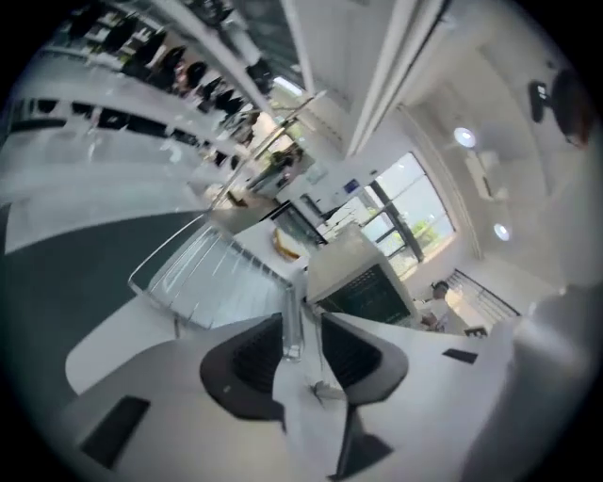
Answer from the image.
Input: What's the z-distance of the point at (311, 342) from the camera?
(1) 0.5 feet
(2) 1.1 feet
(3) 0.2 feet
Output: (2) 1.1 feet
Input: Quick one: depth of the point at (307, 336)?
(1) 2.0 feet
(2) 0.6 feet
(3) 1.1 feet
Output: (3) 1.1 feet
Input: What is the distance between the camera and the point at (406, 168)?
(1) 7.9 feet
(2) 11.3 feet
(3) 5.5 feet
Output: (2) 11.3 feet
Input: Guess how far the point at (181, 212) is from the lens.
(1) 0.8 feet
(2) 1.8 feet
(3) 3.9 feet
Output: (3) 3.9 feet
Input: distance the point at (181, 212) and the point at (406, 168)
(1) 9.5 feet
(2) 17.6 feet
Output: (2) 17.6 feet
